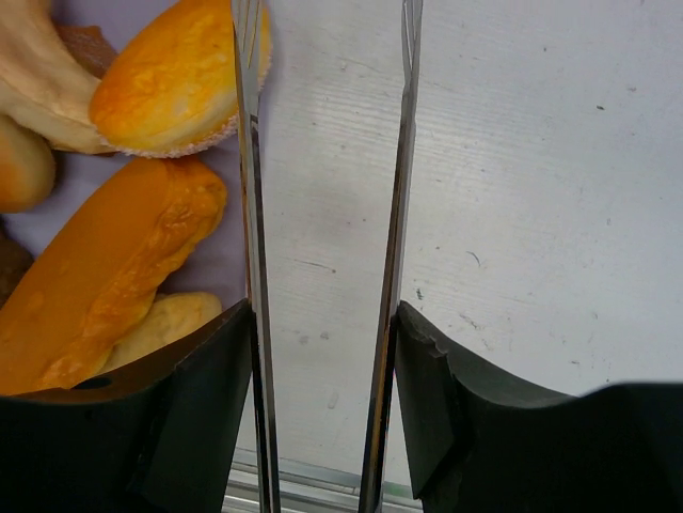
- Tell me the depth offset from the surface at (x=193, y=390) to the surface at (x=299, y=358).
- approx. 22.0 centimeters
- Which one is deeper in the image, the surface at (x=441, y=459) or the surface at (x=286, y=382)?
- the surface at (x=286, y=382)
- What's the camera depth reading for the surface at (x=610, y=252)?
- approx. 28.2 centimeters
